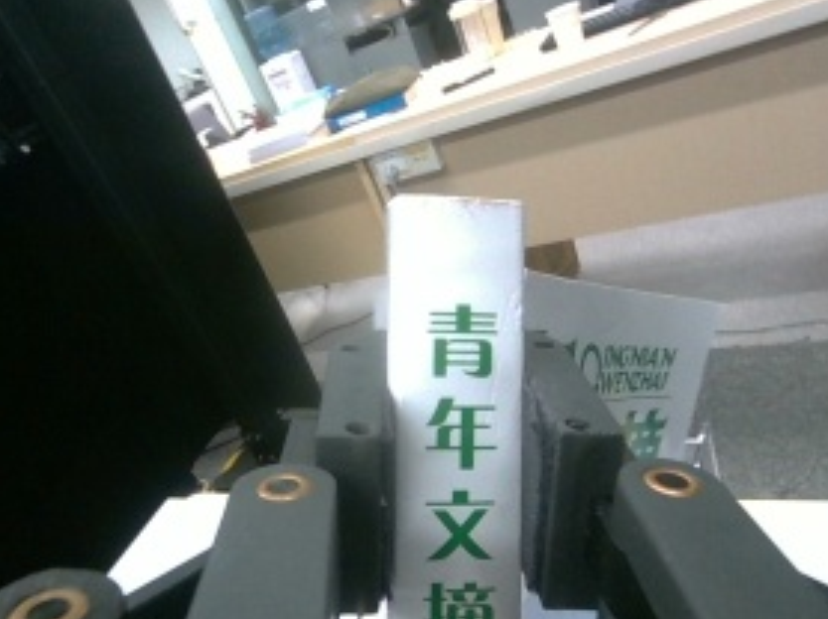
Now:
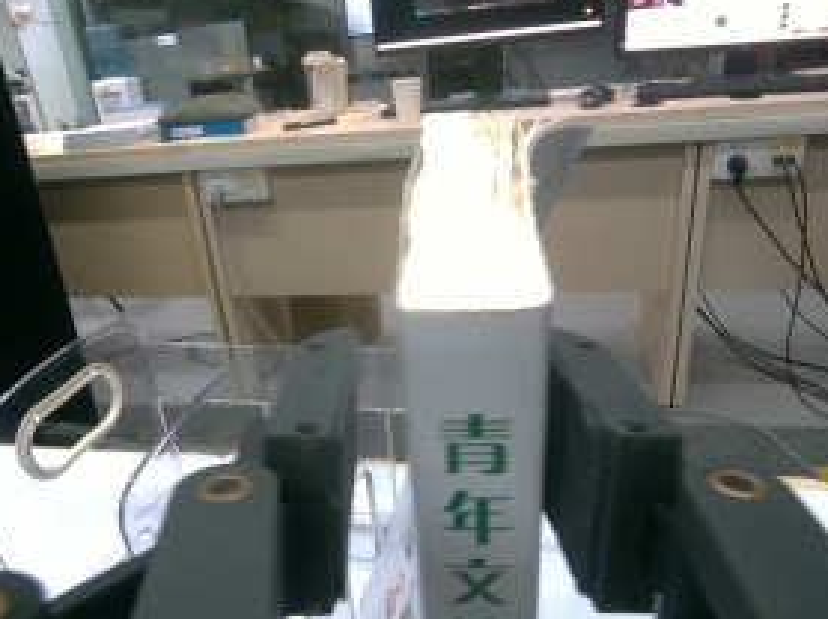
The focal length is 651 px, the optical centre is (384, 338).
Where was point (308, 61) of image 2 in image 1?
[454, 13]
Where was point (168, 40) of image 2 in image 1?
[318, 3]
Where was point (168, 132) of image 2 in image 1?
[335, 123]
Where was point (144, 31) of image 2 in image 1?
[295, 0]
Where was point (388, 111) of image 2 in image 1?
[547, 43]
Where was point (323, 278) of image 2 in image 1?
hidden
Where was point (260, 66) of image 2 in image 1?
[409, 2]
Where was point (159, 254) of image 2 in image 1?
[349, 240]
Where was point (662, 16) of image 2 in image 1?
out of view
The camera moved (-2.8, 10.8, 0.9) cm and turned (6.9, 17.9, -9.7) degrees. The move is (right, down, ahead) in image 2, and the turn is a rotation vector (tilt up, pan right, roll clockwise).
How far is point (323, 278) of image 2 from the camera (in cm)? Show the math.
Same point in image 1: hidden, so can't triangulate
Depth by eye ≈ 170.8 cm
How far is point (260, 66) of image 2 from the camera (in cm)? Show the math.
Same point in image 1: (409, 2)
Lens distortion: small
Without the rotation = (409, 2) rotated by (-6.9, -17.9, 9.7) degrees = (255, 81)
Disparity in y = 81 − 66 = 15 px
Pixels from centre = 81 − 338 = -257 px
Depth = (focal length × move down − pixels from centre × move ahead) ÷ disparity = (651 × 10.8 − (-257) × 0.9) ÷ 15 = (7030.8 − (-231.3)) ÷ 15 = 7262.1 ÷ 15 = 484.1 cm
